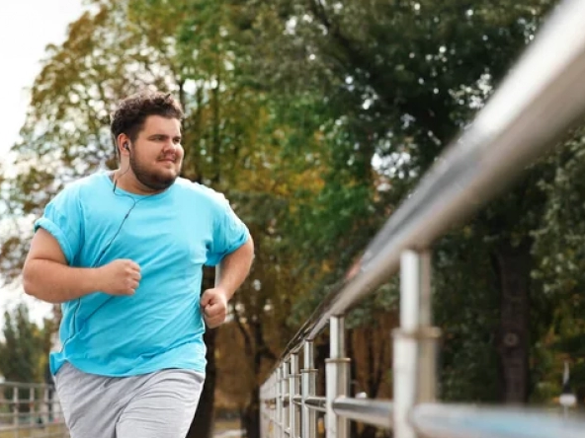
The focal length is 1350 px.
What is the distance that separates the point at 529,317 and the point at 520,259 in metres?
1.25

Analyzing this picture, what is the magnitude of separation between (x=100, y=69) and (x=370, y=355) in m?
9.71

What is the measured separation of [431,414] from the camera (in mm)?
1922

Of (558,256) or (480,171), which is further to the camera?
(558,256)

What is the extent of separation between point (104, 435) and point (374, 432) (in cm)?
2818

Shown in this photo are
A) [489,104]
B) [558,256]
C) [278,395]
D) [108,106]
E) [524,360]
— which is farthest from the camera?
[108,106]

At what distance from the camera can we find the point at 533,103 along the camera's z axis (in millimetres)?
1256

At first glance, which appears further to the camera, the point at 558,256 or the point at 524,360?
the point at 524,360

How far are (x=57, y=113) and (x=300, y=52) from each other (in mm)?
9900

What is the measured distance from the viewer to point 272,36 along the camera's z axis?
25.0 metres

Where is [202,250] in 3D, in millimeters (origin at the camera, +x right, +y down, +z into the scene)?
(-328, 113, 4911)

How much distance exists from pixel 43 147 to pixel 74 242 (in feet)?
93.6

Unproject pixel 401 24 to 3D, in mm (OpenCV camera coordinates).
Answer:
(1882, -3363, 23347)

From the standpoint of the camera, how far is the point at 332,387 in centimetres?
384

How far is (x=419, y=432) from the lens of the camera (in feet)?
6.73

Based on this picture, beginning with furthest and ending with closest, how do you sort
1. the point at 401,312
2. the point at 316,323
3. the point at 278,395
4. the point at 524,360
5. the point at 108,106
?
the point at 108,106
the point at 524,360
the point at 278,395
the point at 316,323
the point at 401,312

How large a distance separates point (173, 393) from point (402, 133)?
20116 mm

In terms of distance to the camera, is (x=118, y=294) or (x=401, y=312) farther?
(x=118, y=294)

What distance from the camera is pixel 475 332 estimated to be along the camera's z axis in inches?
997

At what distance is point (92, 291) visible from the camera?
14.9 feet

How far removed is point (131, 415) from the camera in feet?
15.0

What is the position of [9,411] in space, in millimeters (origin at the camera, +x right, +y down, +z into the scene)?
(-4924, 3360, 23501)

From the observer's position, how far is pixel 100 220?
4748 mm
